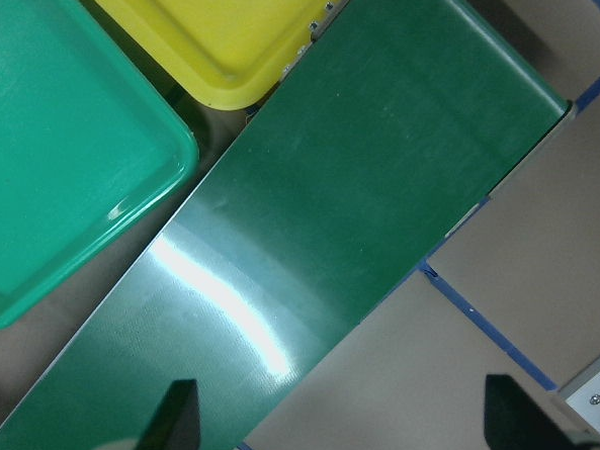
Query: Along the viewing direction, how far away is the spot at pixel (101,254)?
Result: 400 millimetres
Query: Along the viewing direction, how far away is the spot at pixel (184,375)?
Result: 351 millimetres
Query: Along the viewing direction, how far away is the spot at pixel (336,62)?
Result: 292 millimetres
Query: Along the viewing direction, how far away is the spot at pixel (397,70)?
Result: 292 millimetres
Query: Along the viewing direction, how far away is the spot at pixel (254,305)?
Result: 335 millimetres
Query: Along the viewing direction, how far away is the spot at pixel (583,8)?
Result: 344 millimetres
